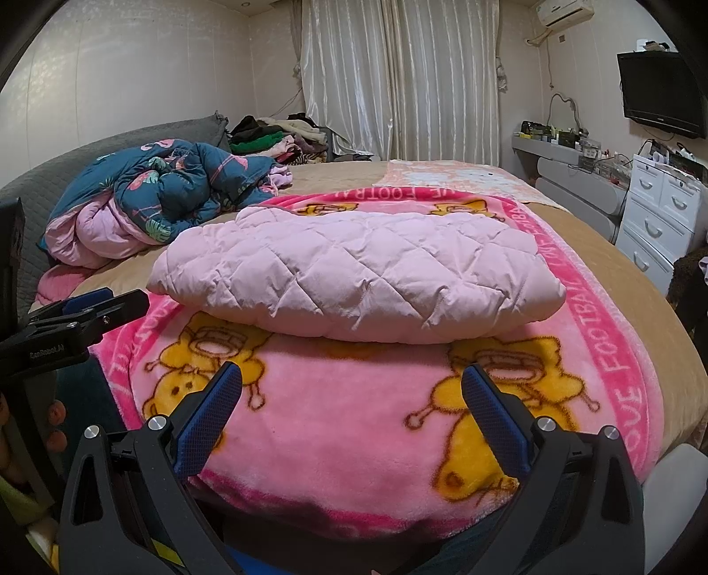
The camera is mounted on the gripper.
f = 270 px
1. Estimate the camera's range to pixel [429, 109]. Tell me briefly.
It's about 2290 mm away.
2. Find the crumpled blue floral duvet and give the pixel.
[177, 189]
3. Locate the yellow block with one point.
There isn't a yellow block in this view.
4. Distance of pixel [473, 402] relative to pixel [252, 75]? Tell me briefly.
It comes to 3656 mm.
